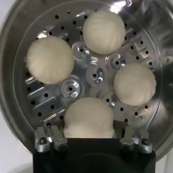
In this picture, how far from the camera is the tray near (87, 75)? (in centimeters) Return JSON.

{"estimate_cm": 27}

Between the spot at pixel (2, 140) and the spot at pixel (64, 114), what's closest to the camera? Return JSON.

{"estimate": "spot at pixel (64, 114)"}

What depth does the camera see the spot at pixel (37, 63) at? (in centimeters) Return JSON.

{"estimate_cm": 22}

